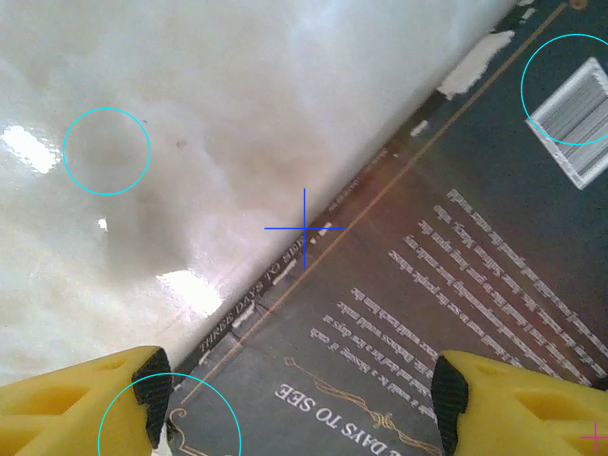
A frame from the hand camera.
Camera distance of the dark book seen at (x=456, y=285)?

129 millimeters.

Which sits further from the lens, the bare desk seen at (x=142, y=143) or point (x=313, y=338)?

Point (x=313, y=338).

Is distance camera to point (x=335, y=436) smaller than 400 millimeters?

Yes.

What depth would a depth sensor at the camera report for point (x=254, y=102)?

100 millimeters.

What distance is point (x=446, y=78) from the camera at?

107 millimeters.

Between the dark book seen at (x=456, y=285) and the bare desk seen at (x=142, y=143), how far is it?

109 millimeters.

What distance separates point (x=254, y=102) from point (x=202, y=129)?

16 millimeters.

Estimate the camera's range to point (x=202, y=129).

101 millimeters.

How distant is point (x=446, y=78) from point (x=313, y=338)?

91 millimeters.

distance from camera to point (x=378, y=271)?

121 millimeters.

